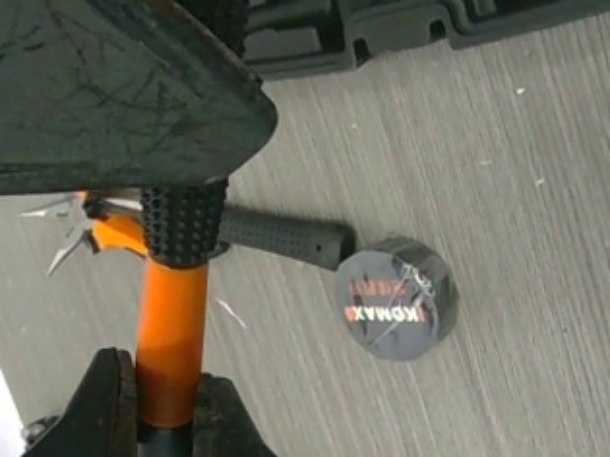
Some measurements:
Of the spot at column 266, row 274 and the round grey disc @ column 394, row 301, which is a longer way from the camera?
The spot at column 266, row 274 is farther.
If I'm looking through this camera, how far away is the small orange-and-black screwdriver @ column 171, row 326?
Approximately 12.8 centimeters.
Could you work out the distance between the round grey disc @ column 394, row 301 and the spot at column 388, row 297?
Looks like 0.3 centimeters.
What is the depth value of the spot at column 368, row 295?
I'd say 37.7 centimeters.
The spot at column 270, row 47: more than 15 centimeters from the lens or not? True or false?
True
